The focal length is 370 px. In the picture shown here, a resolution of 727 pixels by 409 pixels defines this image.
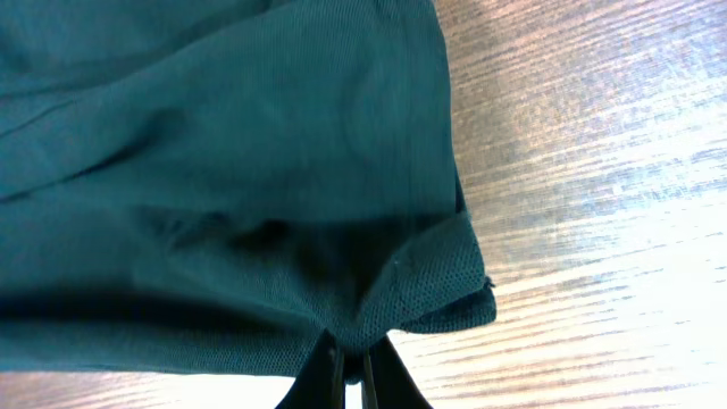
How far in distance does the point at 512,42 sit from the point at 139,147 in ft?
0.550

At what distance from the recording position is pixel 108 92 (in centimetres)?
16.5

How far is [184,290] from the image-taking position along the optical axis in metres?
0.183

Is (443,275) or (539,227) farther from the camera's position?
(539,227)

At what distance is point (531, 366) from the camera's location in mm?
157

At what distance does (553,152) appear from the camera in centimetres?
13.9

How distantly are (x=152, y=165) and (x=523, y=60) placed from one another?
167 millimetres

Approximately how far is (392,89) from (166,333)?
0.163 metres

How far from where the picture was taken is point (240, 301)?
6.87 inches

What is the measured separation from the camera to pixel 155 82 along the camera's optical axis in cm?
16.0

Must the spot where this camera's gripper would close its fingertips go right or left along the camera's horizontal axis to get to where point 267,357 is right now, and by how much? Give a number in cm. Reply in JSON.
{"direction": "left", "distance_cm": 4.3}

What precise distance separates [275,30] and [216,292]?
121mm

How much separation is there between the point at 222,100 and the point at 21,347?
0.631ft

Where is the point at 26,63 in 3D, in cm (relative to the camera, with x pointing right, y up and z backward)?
(-16.0, 6.8, -17.6)

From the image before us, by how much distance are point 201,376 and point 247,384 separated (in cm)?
2.8

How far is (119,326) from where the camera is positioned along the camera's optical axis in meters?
0.195

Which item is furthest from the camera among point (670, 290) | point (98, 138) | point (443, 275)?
point (98, 138)

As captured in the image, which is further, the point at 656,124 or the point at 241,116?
the point at 241,116

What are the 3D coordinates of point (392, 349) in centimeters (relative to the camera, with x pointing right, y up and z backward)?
(0.7, -3.0, -7.6)

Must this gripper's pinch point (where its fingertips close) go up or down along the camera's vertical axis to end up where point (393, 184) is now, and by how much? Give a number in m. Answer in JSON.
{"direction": "up", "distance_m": 0.043}

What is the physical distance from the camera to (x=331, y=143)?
6.06 inches

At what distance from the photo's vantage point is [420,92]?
0.143 metres

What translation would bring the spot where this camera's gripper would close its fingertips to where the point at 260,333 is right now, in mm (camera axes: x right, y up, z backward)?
(-47, -27, -80)

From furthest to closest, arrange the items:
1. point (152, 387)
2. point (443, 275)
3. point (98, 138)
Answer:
1. point (152, 387)
2. point (98, 138)
3. point (443, 275)

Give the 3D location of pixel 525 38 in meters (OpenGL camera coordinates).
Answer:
(0.061, 0.061, -0.134)

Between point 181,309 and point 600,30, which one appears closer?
point 600,30

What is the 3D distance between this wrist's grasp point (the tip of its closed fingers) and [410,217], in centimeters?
6.7
